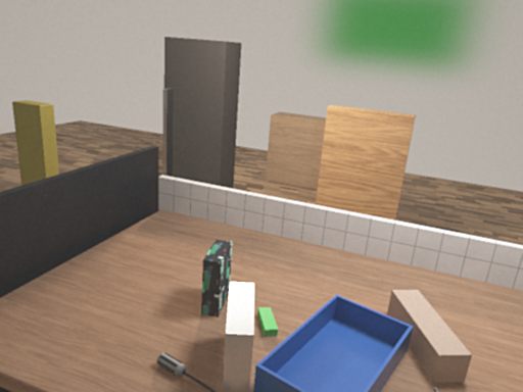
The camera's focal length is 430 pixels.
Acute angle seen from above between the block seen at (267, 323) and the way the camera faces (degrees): 12
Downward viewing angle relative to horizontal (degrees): 19
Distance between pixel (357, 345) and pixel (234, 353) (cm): 26.1
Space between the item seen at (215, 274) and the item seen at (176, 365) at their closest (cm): 13.7
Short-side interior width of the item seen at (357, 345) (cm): 14.0
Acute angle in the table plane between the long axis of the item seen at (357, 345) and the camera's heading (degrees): 35
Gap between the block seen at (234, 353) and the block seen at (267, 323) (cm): 2.6
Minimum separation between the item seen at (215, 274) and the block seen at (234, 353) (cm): 5.7
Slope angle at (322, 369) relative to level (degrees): 0
